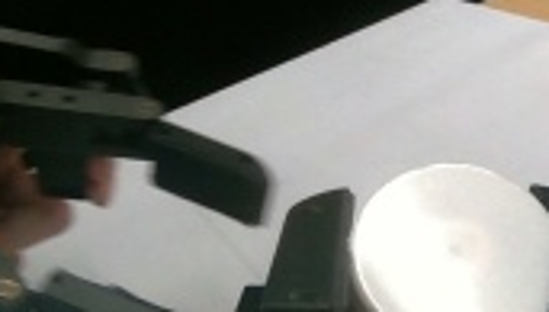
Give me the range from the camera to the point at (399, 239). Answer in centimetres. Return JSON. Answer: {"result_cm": 9.0}
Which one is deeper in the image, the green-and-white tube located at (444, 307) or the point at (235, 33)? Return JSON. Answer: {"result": "point at (235, 33)"}
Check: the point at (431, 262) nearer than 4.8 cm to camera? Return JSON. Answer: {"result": false}
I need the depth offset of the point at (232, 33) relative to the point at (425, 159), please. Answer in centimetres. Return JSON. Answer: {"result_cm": 64.8}
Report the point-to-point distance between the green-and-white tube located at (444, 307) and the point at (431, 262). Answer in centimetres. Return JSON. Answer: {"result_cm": 0.7}
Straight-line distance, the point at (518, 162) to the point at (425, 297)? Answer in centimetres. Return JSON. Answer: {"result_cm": 29.6}
